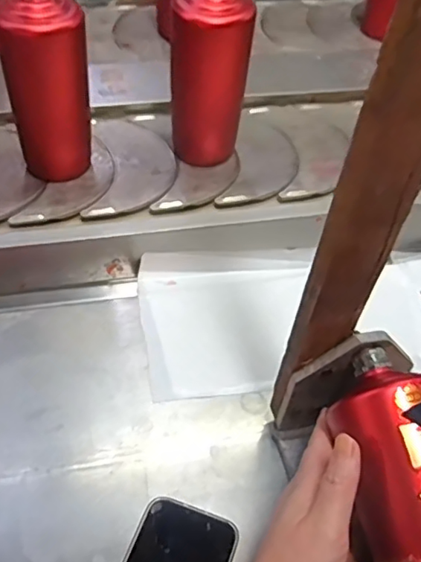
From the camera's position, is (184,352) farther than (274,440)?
Yes

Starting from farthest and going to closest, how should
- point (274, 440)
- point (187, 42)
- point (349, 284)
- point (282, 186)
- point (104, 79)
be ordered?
point (104, 79) → point (282, 186) → point (187, 42) → point (274, 440) → point (349, 284)

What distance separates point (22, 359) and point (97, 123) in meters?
0.331

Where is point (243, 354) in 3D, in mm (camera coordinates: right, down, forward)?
(32, 74, 541)

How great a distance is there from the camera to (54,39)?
542 mm

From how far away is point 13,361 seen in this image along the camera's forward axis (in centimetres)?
51.3

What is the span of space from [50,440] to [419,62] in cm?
38.2

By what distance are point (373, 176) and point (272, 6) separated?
748mm

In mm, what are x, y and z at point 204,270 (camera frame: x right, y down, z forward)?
(-8, -9, 625)

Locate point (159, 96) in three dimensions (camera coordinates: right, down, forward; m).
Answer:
(-0.066, -0.229, 0.743)

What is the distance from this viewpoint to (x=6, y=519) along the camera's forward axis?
0.406m

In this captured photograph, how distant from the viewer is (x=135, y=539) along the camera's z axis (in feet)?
1.287

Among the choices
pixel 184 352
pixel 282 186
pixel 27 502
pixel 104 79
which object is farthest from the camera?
pixel 104 79

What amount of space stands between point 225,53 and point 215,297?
0.241 meters

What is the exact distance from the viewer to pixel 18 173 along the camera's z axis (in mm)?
646

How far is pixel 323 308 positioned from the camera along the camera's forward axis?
36.8cm

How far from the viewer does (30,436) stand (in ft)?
1.515

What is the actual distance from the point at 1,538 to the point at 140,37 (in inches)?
27.73

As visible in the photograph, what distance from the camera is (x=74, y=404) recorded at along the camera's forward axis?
1.595 feet

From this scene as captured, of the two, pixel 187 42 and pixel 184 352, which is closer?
pixel 184 352

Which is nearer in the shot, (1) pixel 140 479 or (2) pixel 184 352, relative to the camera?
(1) pixel 140 479

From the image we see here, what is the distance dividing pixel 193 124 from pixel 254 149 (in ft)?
0.303

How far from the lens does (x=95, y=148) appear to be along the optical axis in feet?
2.245
